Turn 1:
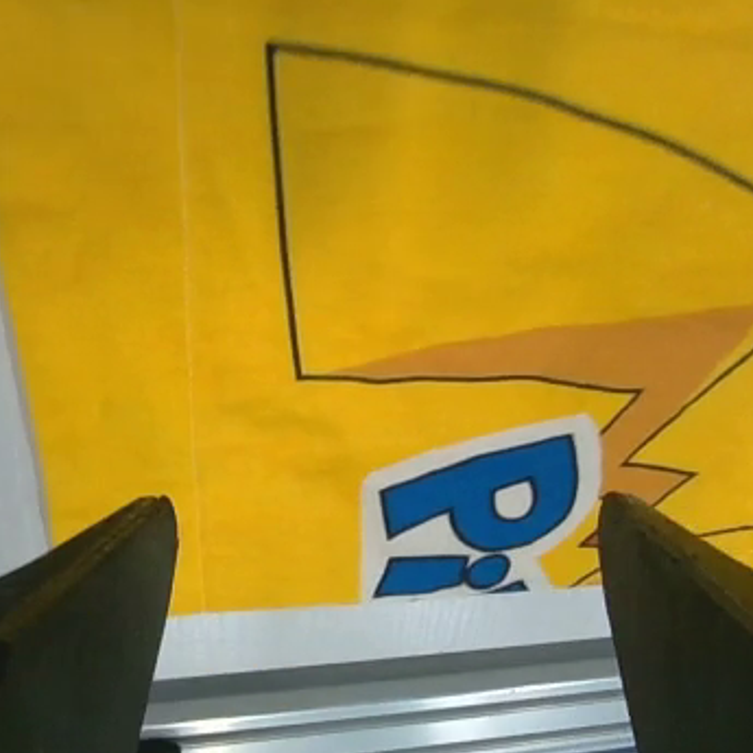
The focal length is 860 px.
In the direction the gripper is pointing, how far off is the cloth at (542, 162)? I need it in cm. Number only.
9.0
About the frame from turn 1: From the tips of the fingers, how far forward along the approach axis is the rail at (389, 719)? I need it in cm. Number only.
5.0
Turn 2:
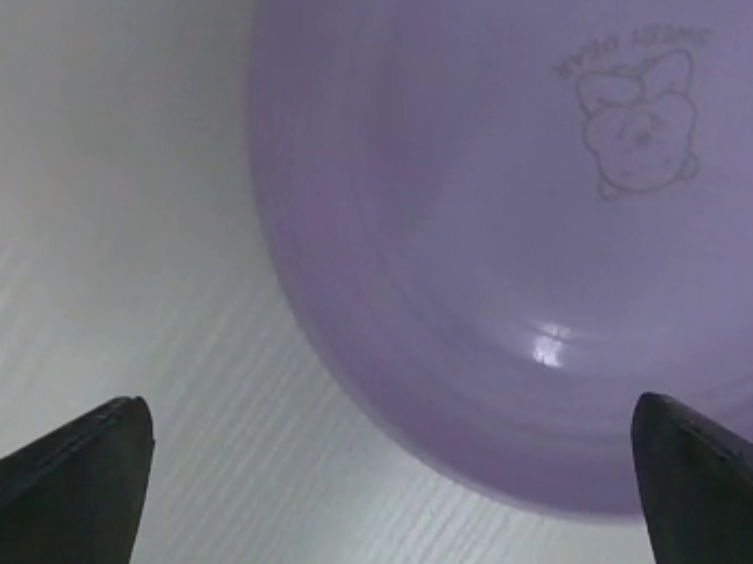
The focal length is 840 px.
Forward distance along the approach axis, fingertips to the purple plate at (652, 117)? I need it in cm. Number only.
9.2
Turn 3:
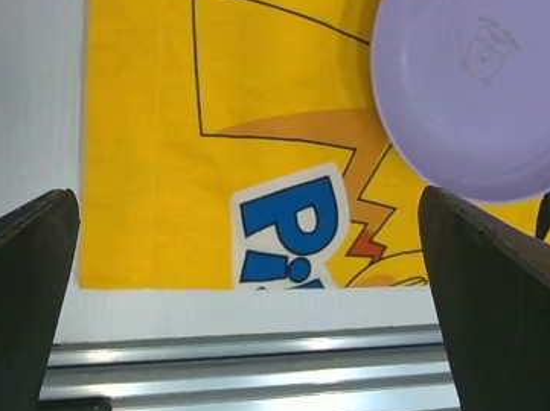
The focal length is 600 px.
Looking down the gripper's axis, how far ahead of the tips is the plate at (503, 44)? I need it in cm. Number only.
22.6
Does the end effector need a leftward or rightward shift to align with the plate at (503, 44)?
right
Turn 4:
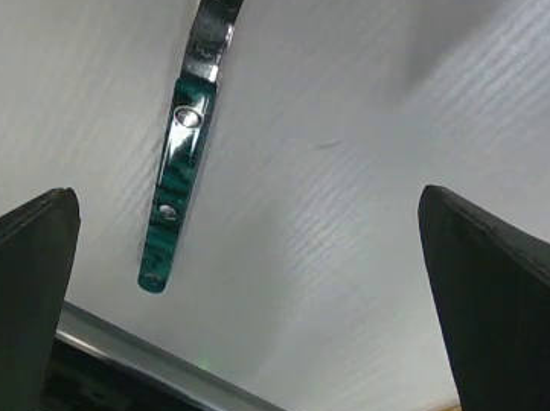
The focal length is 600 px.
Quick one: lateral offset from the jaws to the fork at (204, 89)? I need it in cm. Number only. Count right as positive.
-1.2
